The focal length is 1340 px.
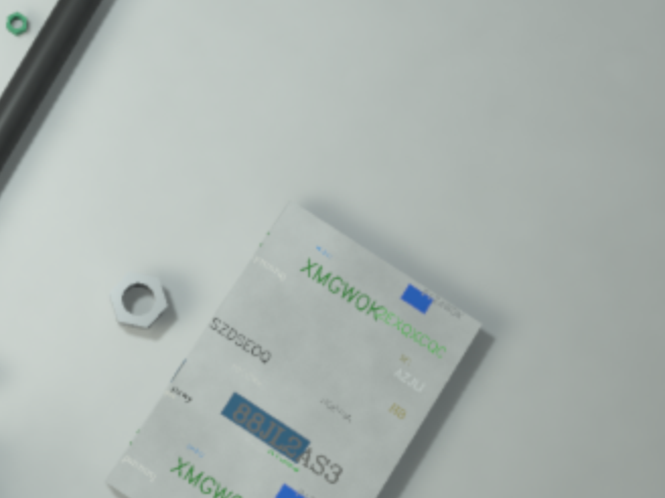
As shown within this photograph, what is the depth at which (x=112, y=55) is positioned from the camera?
86.8cm

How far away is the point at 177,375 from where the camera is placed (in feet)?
2.688

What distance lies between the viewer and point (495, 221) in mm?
890

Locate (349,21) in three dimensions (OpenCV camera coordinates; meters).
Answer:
(0.011, -0.152, 0.899)

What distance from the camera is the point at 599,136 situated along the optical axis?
912mm

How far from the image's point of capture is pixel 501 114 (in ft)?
2.965

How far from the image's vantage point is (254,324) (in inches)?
32.79

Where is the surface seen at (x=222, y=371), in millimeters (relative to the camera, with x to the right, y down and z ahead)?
(-68, 76, 824)

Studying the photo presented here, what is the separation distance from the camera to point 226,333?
0.829 meters

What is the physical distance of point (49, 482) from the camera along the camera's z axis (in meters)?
0.812

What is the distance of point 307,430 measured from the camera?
32.54 inches
